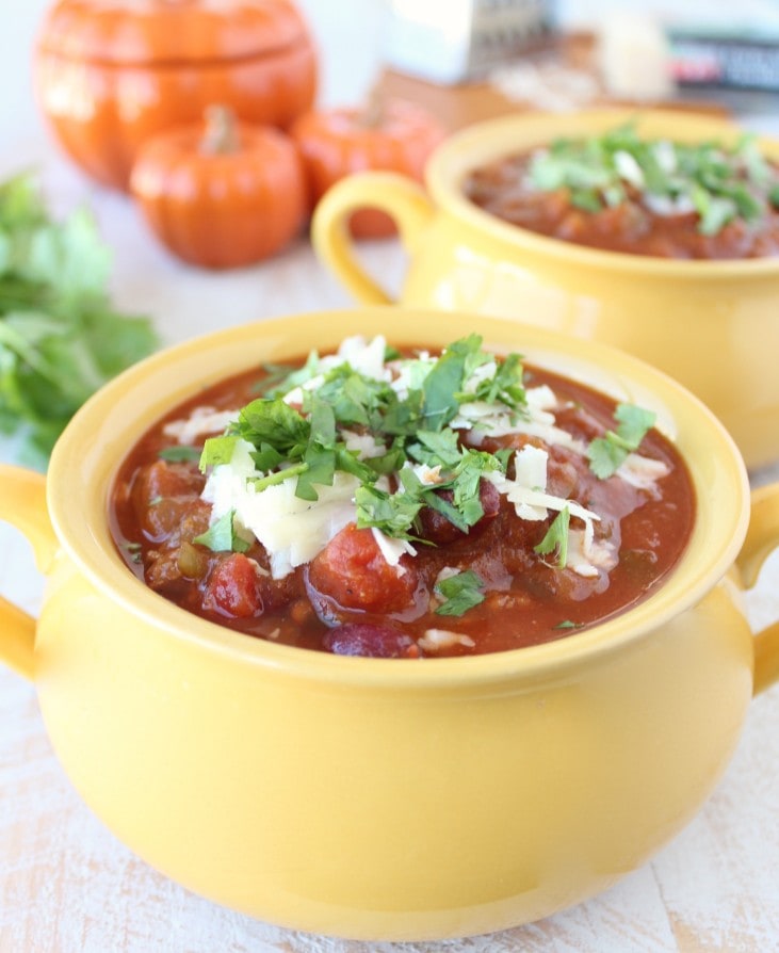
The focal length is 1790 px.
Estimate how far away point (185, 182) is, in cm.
60.1
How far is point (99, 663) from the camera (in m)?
0.317
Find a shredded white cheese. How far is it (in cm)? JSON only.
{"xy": [199, 424], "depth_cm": 36.7}
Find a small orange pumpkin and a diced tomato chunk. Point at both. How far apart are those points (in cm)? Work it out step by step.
Small orange pumpkin: at (222, 190), depth ≈ 60.2 cm
Diced tomato chunk: at (362, 574), depth ≈ 31.5 cm
Difference across the image ≈ 12.4 cm
Depth difference = 60.2 - 31.5 = 28.7 cm
Total distance = sqrt(difference across the image^2 + depth difference^2) = sqrt(12.4^2 + 28.7^2) = 31.3 cm
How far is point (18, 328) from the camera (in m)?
0.495
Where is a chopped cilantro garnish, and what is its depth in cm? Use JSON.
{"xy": [619, 439], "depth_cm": 35.5}
